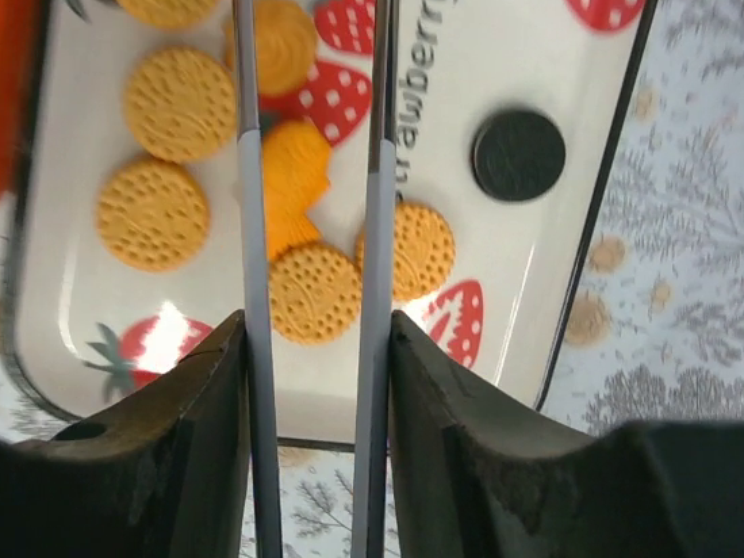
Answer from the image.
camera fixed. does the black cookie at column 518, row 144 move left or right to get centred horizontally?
Left.
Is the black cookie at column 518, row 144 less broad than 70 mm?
Yes.
